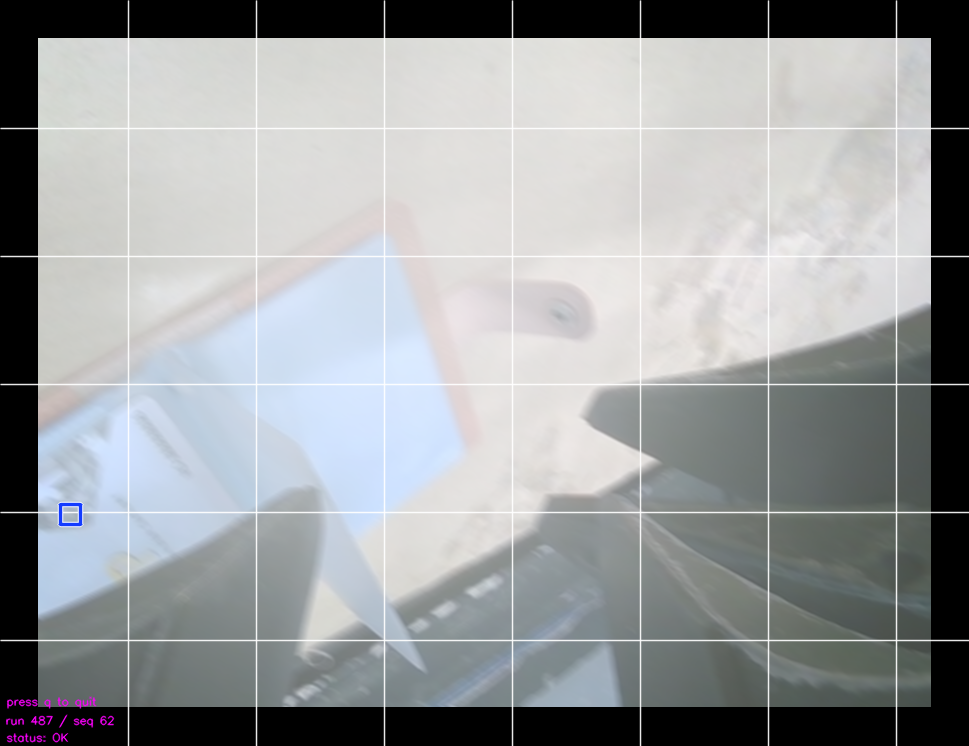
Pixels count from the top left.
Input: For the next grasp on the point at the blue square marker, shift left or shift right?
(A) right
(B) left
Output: (B)
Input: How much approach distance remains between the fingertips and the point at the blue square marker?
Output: 1.2 cm.
